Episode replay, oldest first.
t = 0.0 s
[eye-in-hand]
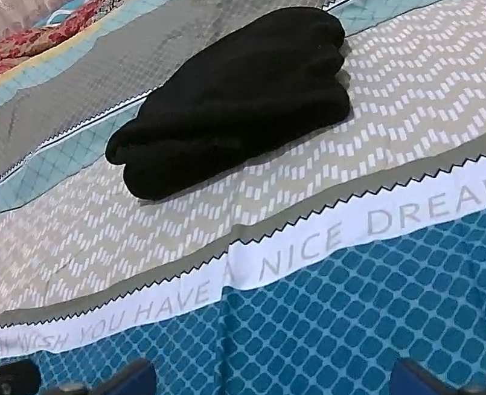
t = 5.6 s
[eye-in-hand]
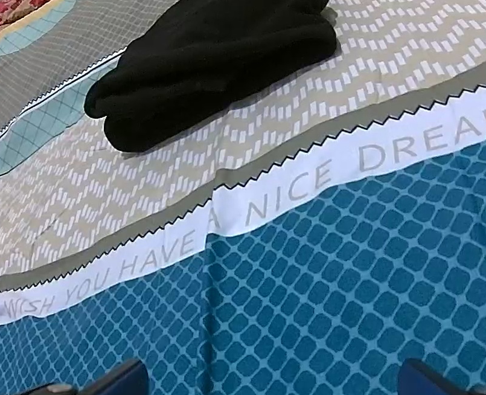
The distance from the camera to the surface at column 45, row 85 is 624 millimeters.
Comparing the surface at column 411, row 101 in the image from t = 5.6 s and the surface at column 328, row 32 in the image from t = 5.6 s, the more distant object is the surface at column 328, row 32 in the image from t = 5.6 s.
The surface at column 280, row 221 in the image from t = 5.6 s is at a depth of 237 millimeters.
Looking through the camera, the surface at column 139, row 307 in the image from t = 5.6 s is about 268 millimeters away.
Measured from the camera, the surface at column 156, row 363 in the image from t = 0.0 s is 267 millimeters away.
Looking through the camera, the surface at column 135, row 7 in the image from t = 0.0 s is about 752 millimeters away.
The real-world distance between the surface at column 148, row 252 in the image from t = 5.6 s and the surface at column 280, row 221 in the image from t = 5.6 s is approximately 106 millimeters.
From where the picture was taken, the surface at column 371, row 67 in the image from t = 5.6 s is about 286 millimeters away.
